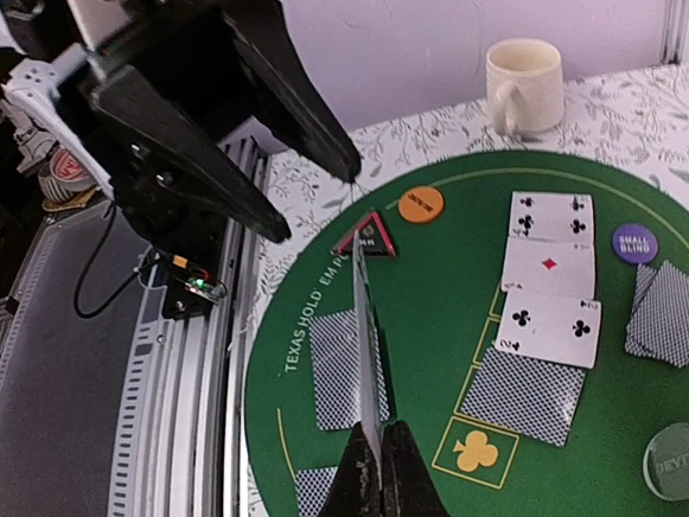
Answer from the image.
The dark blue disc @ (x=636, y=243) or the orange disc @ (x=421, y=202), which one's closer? The dark blue disc.
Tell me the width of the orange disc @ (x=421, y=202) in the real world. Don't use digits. Two inches.
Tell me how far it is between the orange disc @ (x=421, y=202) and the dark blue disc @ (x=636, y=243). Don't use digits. Nine inches.
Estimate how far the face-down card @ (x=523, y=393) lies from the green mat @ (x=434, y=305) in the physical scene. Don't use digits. Four inches.
